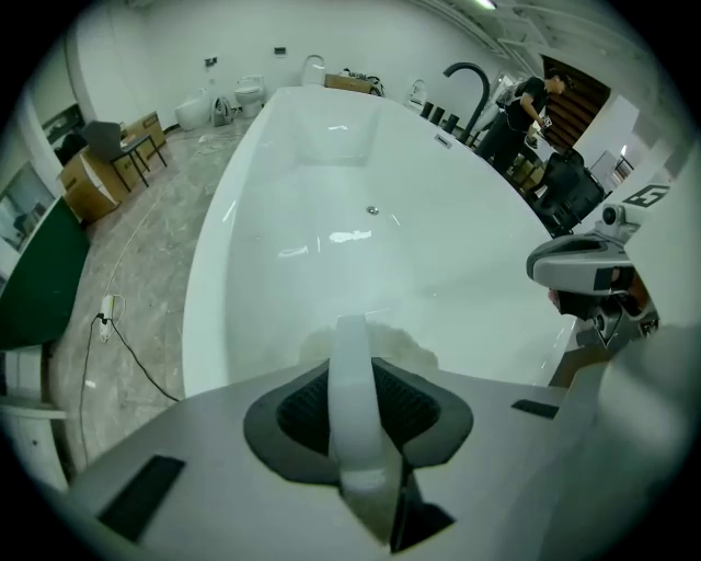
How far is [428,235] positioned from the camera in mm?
677

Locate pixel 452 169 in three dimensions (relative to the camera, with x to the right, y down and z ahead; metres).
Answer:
(0.393, -0.428, 0.507)

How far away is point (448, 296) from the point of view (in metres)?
0.570

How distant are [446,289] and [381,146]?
94.3 cm

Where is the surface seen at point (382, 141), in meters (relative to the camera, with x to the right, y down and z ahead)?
(0.203, -0.871, 0.852)

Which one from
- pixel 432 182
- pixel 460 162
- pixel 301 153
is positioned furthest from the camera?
pixel 301 153

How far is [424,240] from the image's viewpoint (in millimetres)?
690

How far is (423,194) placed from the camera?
2.193 ft

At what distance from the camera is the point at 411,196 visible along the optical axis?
0.735 metres

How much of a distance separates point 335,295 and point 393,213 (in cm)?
54.6

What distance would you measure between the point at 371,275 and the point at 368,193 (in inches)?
20.74

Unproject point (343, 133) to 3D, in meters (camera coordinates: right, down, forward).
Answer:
(-0.044, -0.931, 0.842)

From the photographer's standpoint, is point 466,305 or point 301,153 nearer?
point 466,305

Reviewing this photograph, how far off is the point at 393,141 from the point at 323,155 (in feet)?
1.434

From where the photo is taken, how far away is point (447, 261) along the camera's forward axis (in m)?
0.609

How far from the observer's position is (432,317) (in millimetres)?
549

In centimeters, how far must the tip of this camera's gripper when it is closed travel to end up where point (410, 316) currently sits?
49.3

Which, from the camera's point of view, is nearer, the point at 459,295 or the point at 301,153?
the point at 459,295

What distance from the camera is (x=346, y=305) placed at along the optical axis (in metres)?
0.556

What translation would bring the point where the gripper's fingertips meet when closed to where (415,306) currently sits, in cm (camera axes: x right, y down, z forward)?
(22.8, 4.0, 46.4)

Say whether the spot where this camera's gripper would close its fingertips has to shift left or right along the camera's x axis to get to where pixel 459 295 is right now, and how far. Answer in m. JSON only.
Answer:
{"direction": "right", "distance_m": 0.396}

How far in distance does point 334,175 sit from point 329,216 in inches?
14.33

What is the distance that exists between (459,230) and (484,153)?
30.6 centimetres

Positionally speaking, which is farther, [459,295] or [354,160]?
[354,160]

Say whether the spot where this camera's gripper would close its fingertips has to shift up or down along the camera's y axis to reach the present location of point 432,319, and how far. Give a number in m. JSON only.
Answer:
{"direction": "down", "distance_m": 0.085}

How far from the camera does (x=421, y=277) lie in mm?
640

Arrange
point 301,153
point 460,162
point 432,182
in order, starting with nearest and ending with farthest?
point 460,162 < point 432,182 < point 301,153
